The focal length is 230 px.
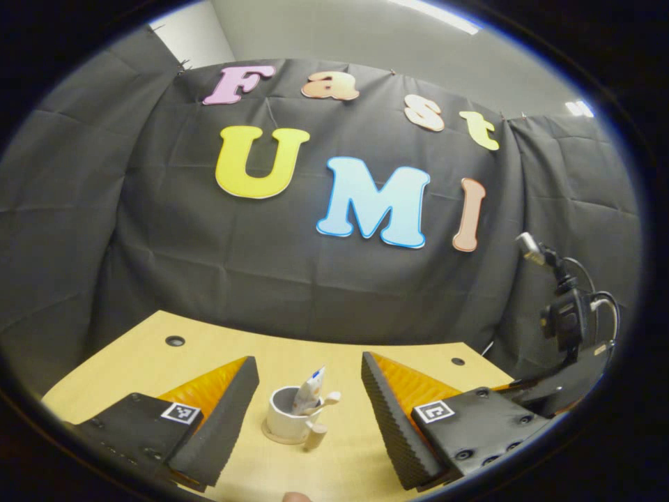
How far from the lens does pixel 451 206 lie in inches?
33.23

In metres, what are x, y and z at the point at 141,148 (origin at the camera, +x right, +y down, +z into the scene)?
(-0.872, -0.563, 0.633)

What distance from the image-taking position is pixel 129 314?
0.661m

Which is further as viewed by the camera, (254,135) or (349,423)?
(254,135)

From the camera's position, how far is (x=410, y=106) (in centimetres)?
83.7

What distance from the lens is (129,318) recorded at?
660 mm

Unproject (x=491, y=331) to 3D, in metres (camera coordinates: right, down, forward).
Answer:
(0.872, 0.475, 0.918)

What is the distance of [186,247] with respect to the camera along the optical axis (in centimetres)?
71.6

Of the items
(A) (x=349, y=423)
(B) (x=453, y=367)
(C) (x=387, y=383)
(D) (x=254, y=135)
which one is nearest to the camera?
(C) (x=387, y=383)

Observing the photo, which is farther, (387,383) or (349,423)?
(349,423)

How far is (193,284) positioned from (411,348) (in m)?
0.896

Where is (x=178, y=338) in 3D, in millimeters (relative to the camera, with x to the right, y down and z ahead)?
(-465, 300, 502)

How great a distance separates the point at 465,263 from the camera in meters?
0.872

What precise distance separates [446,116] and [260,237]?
113.7 centimetres

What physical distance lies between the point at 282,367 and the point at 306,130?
968 mm

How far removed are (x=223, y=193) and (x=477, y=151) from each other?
4.027 ft

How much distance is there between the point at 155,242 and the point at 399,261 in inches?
38.43

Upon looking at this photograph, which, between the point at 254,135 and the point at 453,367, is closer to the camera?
the point at 453,367

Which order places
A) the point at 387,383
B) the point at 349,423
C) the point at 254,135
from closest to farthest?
the point at 387,383 → the point at 349,423 → the point at 254,135

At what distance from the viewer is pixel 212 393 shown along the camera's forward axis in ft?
0.262

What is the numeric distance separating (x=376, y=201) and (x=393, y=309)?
47.6 cm

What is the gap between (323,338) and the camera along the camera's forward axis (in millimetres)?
803

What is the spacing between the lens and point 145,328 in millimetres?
472
